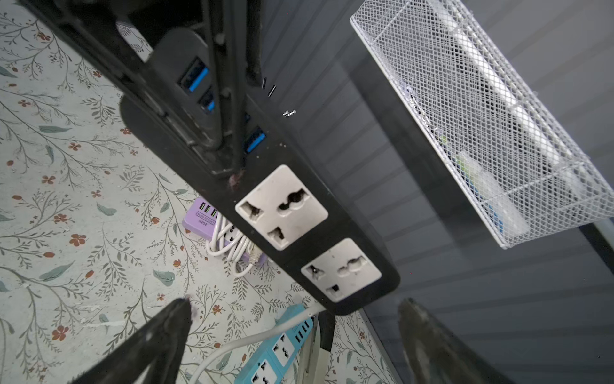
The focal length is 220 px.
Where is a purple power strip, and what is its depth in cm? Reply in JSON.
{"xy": [199, 220], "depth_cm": 35.8}
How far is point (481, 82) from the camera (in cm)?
32.1
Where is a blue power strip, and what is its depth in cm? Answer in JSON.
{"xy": [267, 365], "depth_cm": 34.0}
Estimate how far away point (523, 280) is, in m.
0.365
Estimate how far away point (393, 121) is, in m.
0.448
